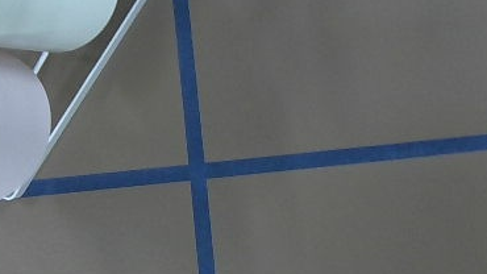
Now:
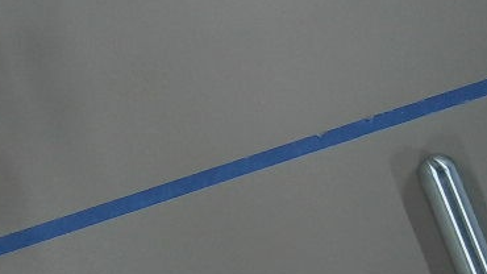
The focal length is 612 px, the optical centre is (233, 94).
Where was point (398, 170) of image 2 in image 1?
out of view
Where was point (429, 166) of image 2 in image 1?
out of view
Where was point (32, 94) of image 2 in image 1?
[310, 32]
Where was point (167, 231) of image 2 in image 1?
[412, 186]
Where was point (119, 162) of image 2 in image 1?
[378, 112]
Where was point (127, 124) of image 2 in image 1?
[392, 78]
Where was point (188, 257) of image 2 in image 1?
[427, 215]
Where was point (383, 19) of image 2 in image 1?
out of view
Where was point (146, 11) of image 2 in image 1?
out of view
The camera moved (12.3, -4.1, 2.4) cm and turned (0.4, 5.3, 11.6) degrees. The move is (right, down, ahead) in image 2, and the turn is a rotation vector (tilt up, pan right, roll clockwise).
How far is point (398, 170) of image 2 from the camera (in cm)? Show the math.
Same point in image 1: out of view, so can't triangulate
Estimated depth ≈ 37.5 cm
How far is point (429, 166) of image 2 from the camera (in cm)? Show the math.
Same point in image 1: out of view, so can't triangulate
Estimated depth ≈ 36.6 cm
